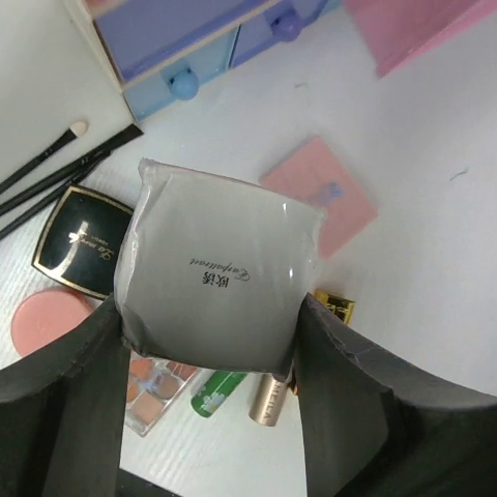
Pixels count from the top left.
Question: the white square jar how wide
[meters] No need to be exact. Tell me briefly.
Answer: About 0.05 m, judging by the image.

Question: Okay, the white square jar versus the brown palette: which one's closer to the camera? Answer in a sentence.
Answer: The white square jar is nearer.

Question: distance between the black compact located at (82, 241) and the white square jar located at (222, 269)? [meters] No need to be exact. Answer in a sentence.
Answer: The distance is about 0.20 m.

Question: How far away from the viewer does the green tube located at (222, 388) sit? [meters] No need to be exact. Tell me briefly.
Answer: Depth: 0.31 m.

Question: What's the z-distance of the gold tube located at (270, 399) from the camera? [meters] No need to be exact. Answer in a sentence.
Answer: It's 0.31 m away.

